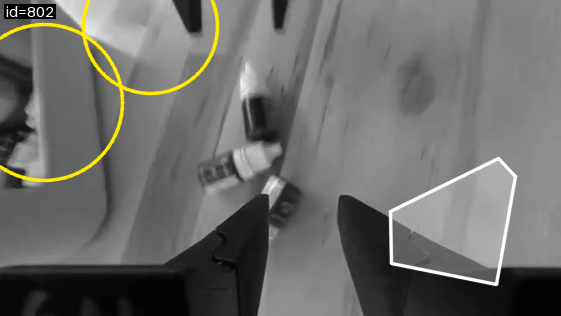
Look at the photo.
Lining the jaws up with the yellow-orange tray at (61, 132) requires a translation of 5 inches to the left and 1 inch up.
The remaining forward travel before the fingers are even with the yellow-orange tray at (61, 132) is 2 inches.
